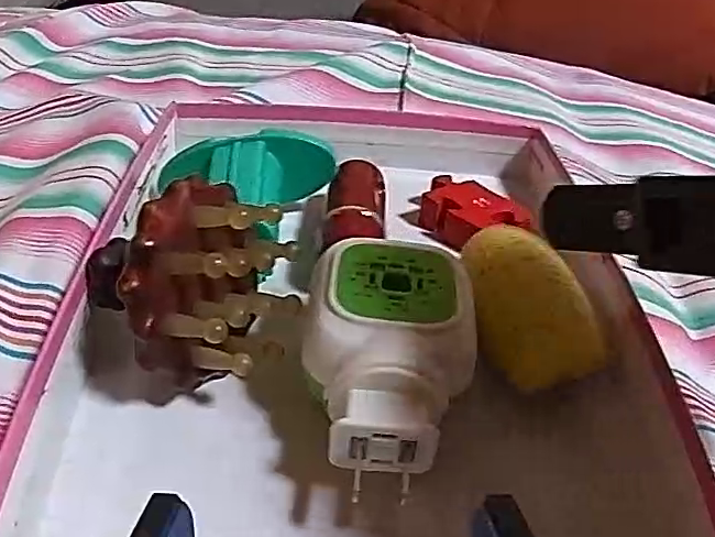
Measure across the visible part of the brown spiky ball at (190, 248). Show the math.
Actual size ~ 5.8 cm
Opposite edges: (152, 369), (212, 183)
Size in pixels = sqrt((212 - 152)**2 + (369 - 183)**2) = 195 px
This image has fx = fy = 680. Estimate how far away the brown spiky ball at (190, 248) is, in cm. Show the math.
Distance from the camera = focal length * actual size / size in pixels = 680 * 5.8 / 195 = 20.2 cm
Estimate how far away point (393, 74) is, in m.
0.416
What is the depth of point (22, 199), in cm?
27.5
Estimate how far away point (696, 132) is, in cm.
44.5
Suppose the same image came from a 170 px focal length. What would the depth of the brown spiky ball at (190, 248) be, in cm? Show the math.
Distance from the camera = focal length * actual size / size in pixels = 170 * 5.8 / 195 = 5.1 cm
